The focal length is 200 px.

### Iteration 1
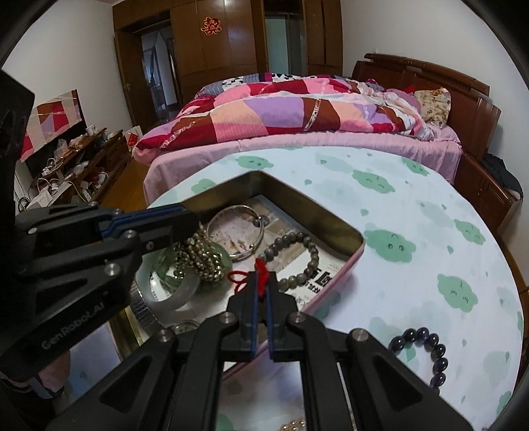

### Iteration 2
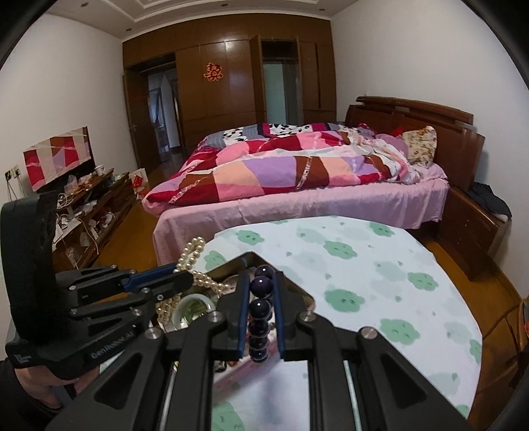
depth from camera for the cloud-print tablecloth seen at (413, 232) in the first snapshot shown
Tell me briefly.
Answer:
That's 195 millimeters.
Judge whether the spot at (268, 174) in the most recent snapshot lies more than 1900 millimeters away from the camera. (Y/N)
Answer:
N
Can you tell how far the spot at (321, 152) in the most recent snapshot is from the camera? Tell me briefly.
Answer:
About 1106 millimeters from the camera.
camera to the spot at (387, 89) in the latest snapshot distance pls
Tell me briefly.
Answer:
1627 millimeters or so.
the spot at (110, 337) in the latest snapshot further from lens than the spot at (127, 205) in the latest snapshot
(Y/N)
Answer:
N
